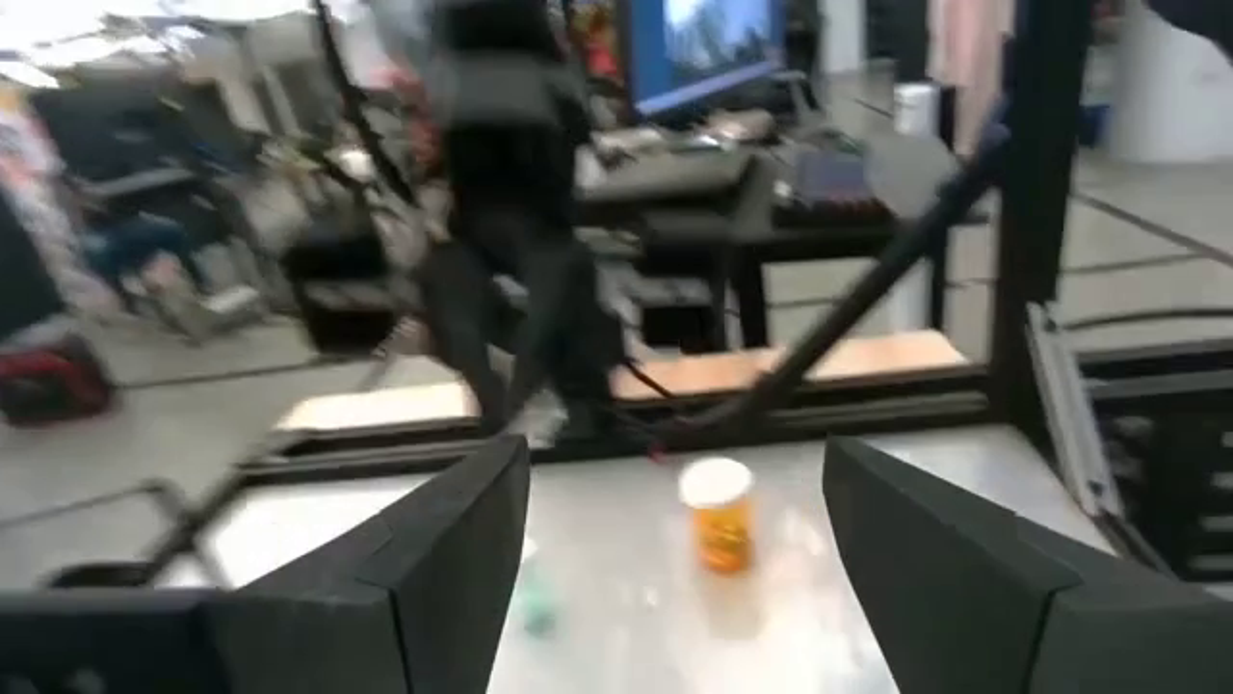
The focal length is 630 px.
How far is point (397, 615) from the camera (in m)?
0.058
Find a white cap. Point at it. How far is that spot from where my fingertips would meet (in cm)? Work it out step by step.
Where the fingertips would meet: pixel (680, 462), depth ≈ 11.0 cm
White cap: pixel (717, 480), depth ≈ 40.8 cm
Forward = object depth − fingertip depth = 40.8 − 11.0 = 29.8 cm
Right of the fingertips ≈ 5.2 cm
Down from the fingertips ≈ 6.5 cm
Total distance = √(forward² + right² + down²) = √(29.8² + 5.2² + 6.5²) = 30.9 cm
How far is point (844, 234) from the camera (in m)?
0.816
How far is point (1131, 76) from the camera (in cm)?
336.2
